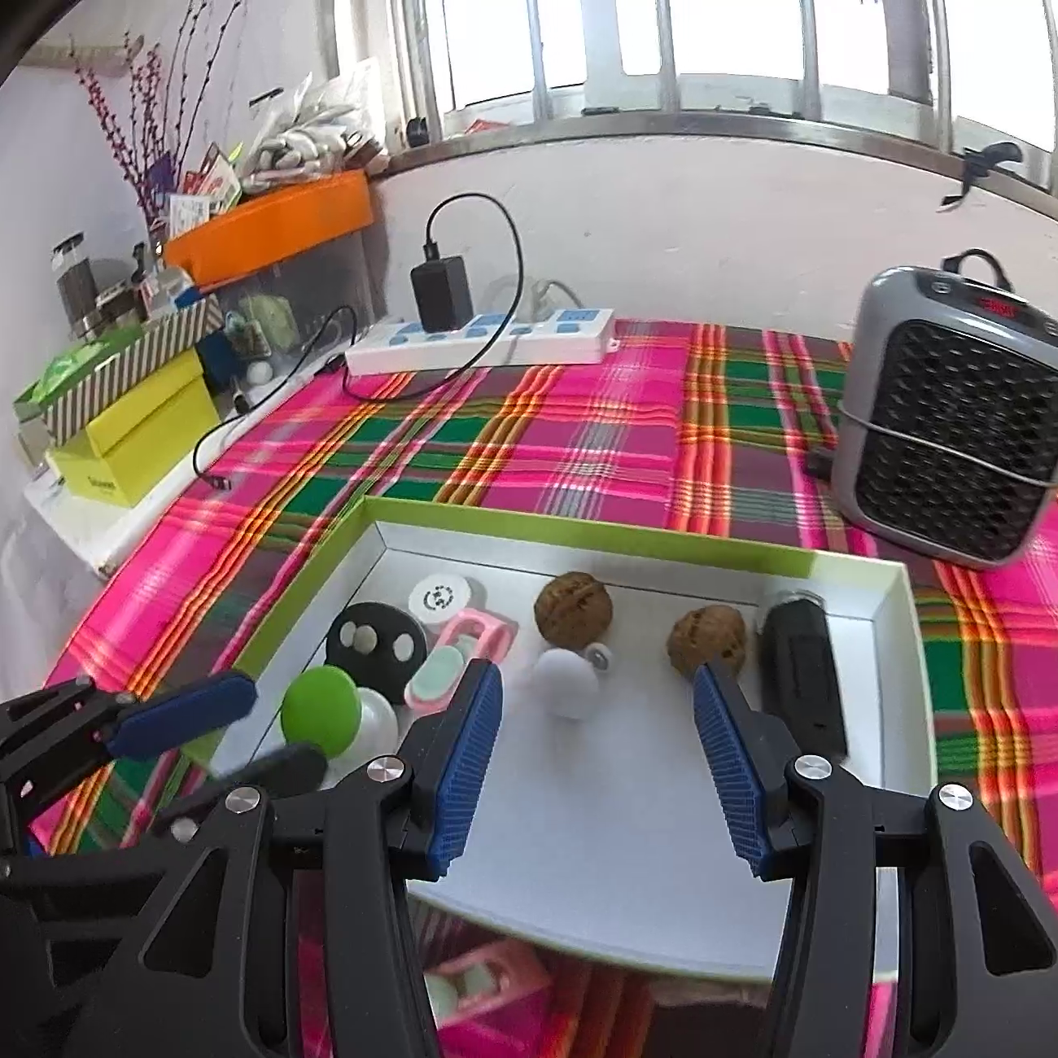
To fit around the white ball near 566,688, the fingers should spread 23 millimetres.
The straight-line distance between the orange bin near 286,222 and the white ball near 566,688 is 520 millimetres.
